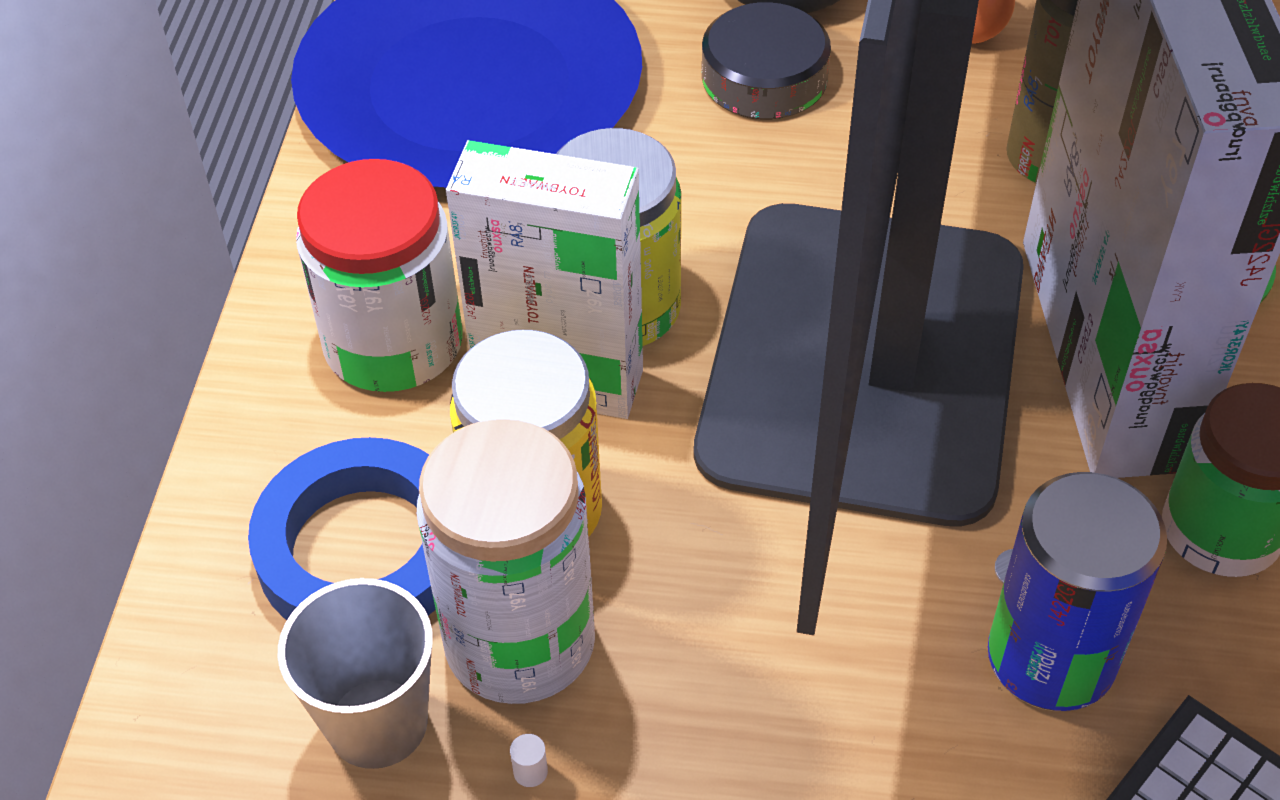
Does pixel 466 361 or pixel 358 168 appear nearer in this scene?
pixel 466 361

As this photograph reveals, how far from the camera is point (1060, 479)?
2.694 ft

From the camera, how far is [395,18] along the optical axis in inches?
47.66

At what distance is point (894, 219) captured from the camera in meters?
0.894

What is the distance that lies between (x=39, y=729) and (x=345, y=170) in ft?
2.257

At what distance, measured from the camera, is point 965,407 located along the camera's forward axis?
99.0 centimetres

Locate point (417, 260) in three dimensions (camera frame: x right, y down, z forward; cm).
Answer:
(-12.0, -7.5, 94.5)

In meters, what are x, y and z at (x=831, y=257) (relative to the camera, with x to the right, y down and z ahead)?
(0.117, -0.087, 1.063)

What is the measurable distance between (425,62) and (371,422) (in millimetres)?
306

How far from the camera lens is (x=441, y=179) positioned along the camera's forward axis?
1.099 m

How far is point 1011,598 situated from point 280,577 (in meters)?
0.373

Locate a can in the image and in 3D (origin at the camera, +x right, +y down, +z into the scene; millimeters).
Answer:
(765, 60), at (82, -221, 1138)

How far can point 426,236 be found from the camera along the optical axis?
94.0cm

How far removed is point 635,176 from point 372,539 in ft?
0.808

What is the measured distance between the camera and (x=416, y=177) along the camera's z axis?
0.961 meters

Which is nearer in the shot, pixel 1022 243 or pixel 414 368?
pixel 414 368

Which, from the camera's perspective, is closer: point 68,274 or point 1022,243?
point 1022,243

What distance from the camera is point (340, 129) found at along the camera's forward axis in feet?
3.719

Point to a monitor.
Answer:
[906, 391]
